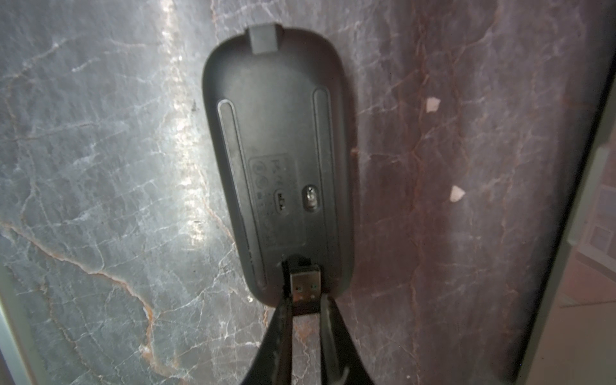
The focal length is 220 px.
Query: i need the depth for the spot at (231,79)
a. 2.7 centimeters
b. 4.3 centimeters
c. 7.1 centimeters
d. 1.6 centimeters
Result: c.
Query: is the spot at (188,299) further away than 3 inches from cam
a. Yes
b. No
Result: a.
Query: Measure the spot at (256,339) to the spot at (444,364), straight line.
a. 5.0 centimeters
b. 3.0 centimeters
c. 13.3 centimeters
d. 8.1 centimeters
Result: c.
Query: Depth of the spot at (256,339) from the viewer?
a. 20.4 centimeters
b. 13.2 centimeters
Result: b.
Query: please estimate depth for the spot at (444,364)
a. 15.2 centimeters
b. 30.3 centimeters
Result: a.
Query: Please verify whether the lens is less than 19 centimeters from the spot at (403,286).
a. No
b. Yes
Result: b.
